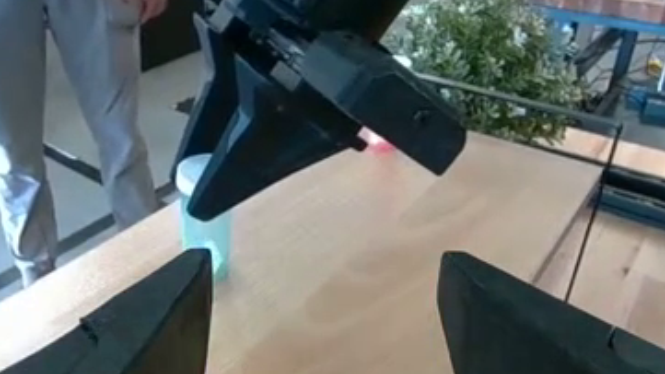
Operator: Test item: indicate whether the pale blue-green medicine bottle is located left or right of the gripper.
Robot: left
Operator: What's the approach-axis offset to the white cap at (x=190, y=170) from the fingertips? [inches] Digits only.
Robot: 6.2
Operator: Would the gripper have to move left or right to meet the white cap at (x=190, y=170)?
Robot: left
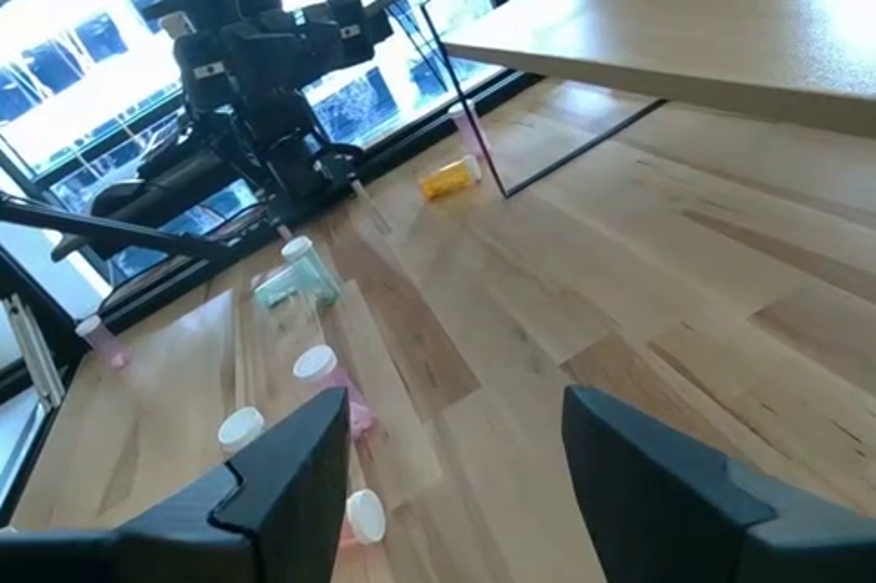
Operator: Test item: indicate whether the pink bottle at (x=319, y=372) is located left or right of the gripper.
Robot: left
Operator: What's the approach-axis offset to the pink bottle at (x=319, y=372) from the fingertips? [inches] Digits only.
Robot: 8.4
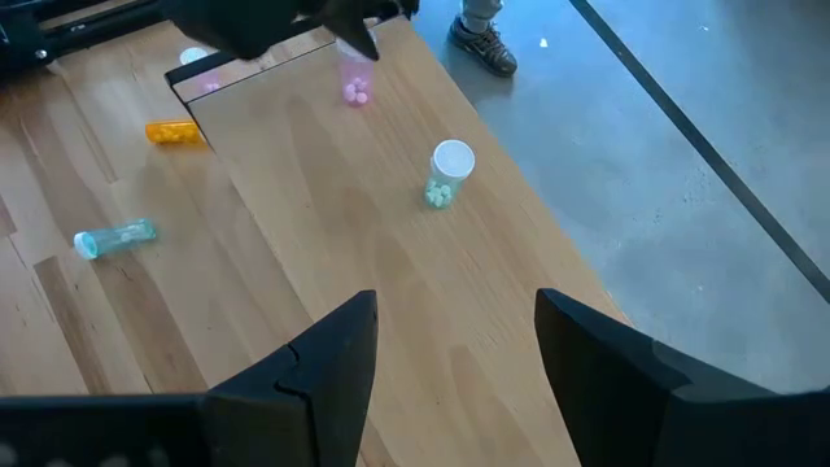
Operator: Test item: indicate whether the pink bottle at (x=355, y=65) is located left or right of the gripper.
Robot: left
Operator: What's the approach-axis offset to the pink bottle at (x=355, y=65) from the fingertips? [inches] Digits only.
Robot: 10.7
